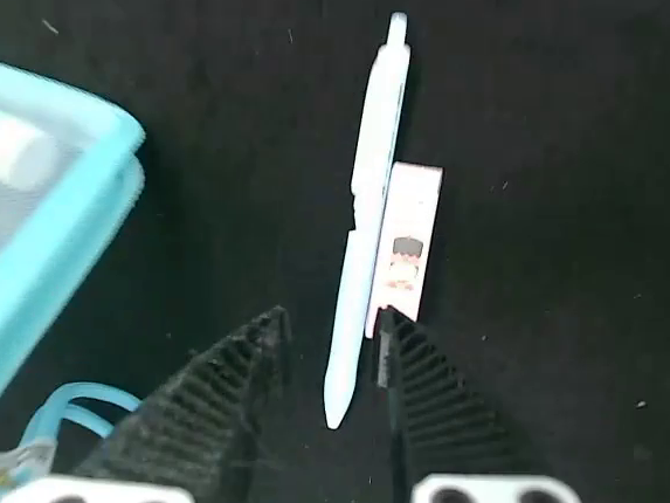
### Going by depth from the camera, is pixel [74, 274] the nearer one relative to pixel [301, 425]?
yes

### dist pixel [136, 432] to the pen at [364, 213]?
0.116 m

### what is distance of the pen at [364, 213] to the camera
0.187 m

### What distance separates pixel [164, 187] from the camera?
0.192 m

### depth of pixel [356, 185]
0.188 m

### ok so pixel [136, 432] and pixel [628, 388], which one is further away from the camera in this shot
pixel [628, 388]

